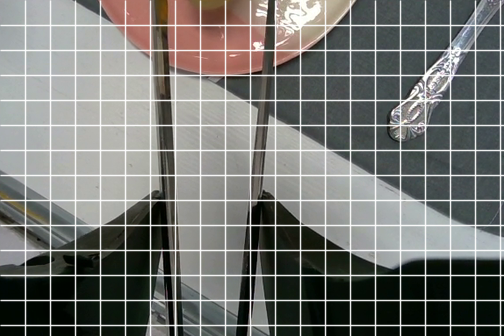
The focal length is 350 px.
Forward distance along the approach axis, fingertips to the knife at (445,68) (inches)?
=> Approximately 4.3 in
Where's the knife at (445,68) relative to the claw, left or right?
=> Right
